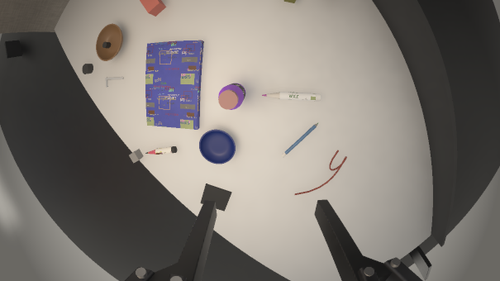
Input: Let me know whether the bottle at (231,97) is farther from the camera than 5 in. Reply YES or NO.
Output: YES
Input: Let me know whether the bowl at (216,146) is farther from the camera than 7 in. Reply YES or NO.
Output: YES
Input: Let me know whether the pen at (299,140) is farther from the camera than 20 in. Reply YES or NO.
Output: NO
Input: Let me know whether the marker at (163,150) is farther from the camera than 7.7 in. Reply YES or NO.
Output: YES
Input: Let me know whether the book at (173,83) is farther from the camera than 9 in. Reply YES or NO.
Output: YES
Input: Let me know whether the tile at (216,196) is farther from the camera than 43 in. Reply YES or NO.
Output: NO
